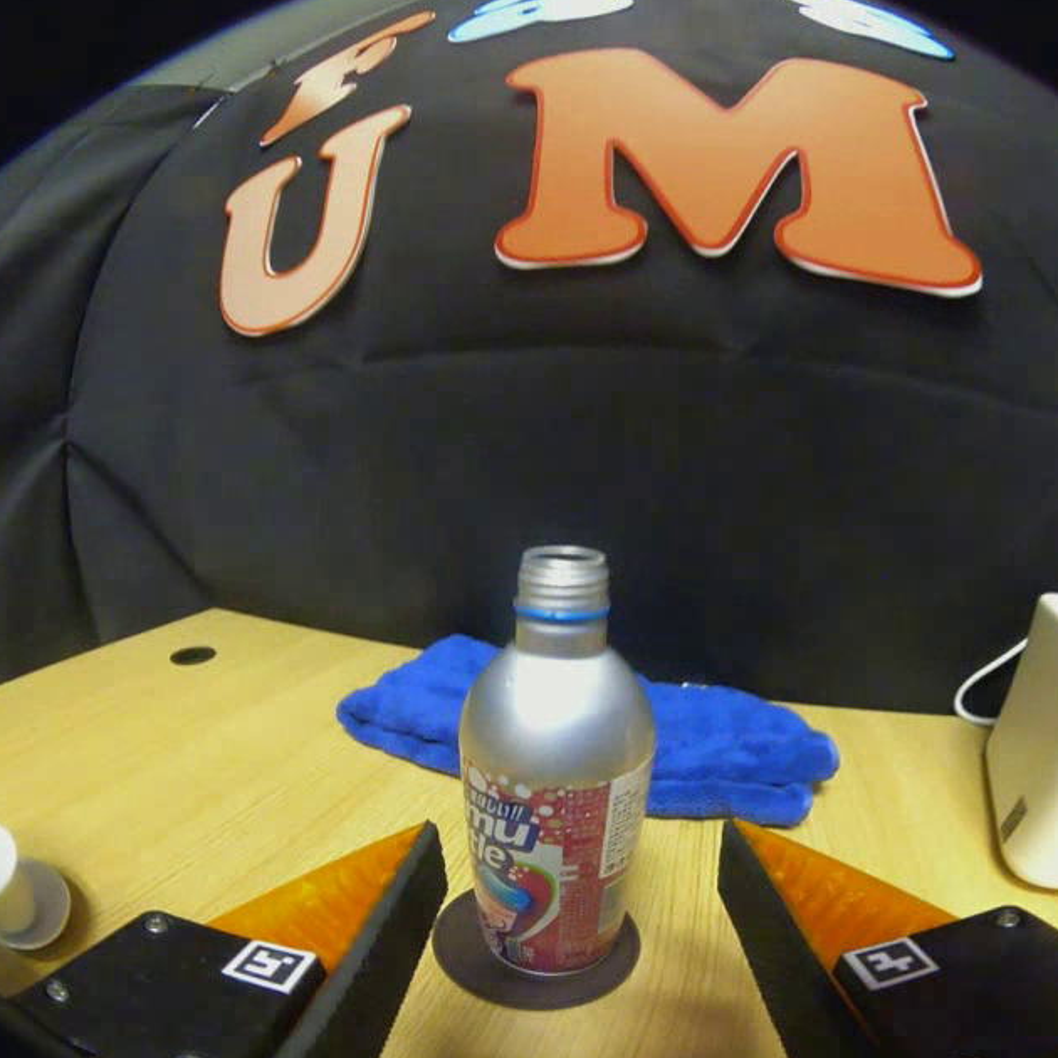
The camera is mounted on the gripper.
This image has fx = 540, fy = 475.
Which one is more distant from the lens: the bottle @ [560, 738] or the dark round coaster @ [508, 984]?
The dark round coaster.

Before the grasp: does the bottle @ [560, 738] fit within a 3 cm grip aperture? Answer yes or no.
No.

